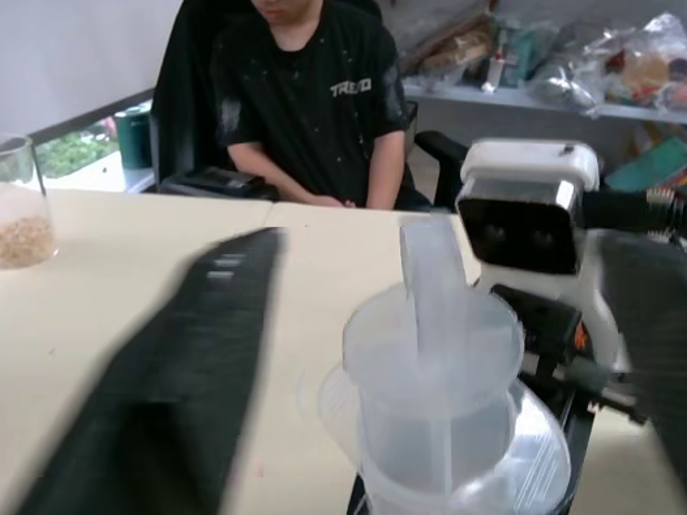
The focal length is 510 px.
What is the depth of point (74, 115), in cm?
102.5
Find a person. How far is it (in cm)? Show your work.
Pixel: (303, 76)
Opposite edges: (211, 73), (391, 37)
Apparent size = √((391 - 211)² + (73 - 37)²) = 184 px
True size ≈ 38.5 cm
Distance from the camera = focal length · true size / apparent size = 510 · 38.5 / 184 = 106.7 cm
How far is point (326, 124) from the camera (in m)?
1.065
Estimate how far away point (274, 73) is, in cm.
104.1
